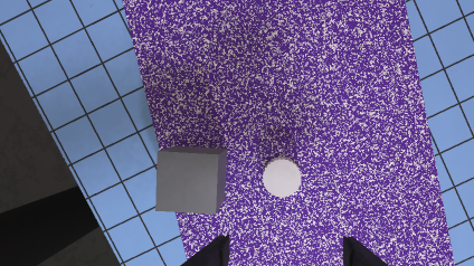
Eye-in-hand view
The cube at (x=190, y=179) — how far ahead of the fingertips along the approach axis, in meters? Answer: roughly 0.155 meters
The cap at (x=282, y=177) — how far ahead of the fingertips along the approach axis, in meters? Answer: roughly 0.189 meters
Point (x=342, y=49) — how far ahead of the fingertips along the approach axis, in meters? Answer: roughly 0.216 meters
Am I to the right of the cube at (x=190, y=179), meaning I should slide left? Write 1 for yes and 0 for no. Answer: 1
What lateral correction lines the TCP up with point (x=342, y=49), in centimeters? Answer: right by 5.8 centimeters
